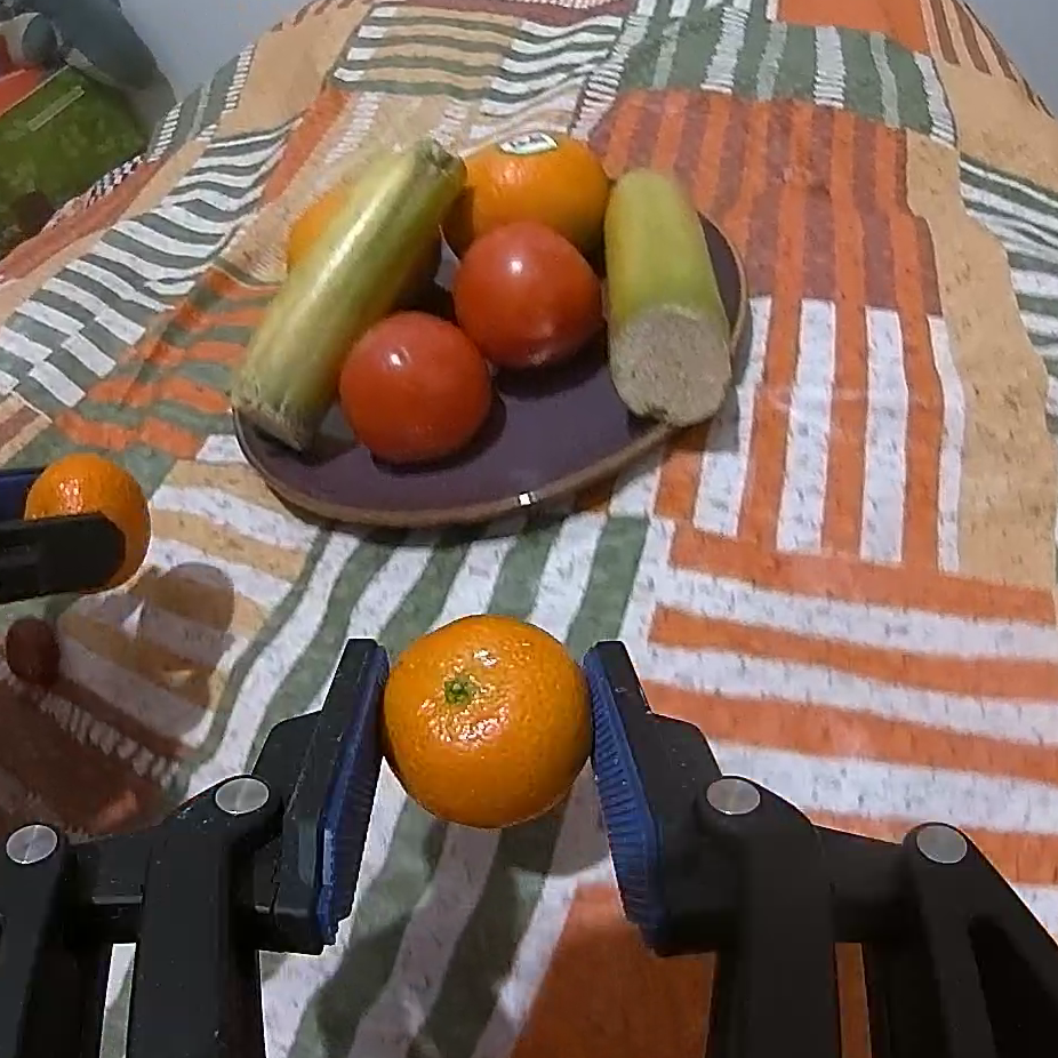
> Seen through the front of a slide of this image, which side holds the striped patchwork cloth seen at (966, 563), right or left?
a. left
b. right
b
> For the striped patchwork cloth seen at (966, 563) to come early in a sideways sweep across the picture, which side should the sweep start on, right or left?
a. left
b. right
b
